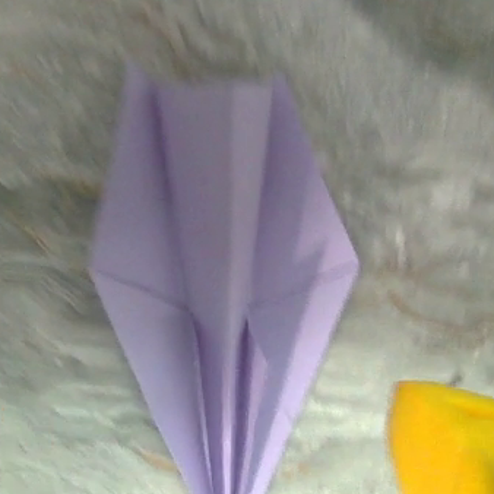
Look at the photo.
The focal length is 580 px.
**Is the paper plane at (214, 288) at a distance of less than 0.08 meters from the tips of the gripper fingers?
(A) Yes (B) No**
(B) No

